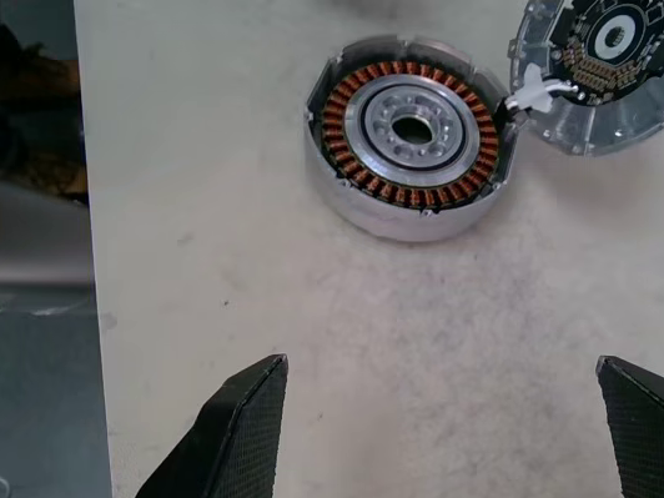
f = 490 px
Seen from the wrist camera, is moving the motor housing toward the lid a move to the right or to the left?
right

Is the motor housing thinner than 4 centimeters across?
No.

